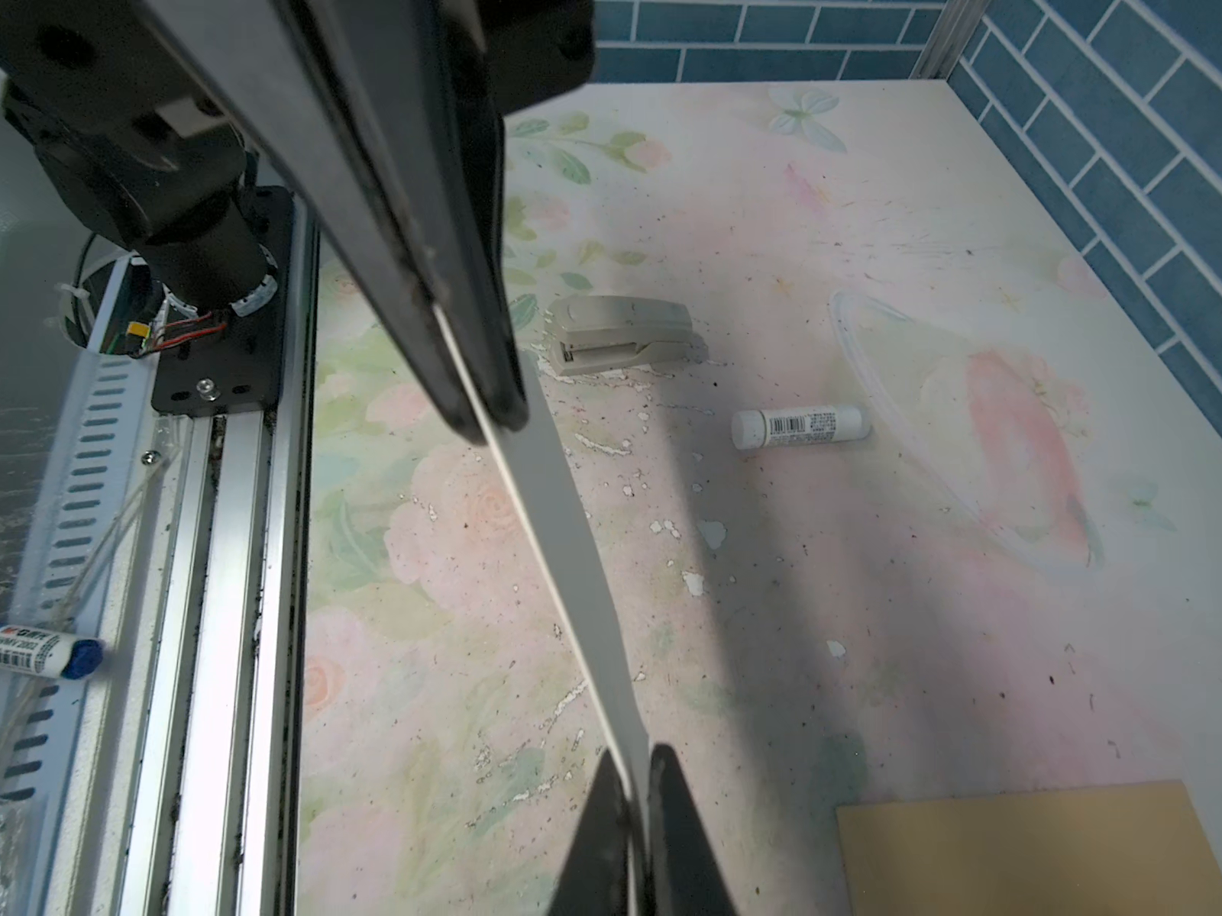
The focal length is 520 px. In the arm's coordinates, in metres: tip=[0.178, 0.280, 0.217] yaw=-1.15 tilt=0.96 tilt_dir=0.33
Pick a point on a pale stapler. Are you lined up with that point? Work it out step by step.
Pale stapler: pixel (624, 333)
Where the gripper would land if it went straight down: (577, 774)
Gap right in the picture ≈ 0.019 m
Gap up in the picture ≈ 0.256 m
Picture right, in the arm's axes = (cos(yaw), sin(yaw)) = (cos(-1.15), sin(-1.15)) = (0.408, -0.913)
Picture up, in the arm's axes = (-sin(yaw), cos(yaw)) = (0.913, 0.408)
Move = gap right · picture right + gap up · picture up = 0.019 · (0.408, -0.913) + 0.256 · (0.913, 0.408) = (0.241, 0.087) m
Target = tip + move = (0.178, 0.280) + (0.241, 0.087) = (0.419, 0.367) m
Distance to move = √(0.241² + 0.087²) = 0.256 m
Lined up (within 0.02 m)? 0.256 ≥ 0.02, so no
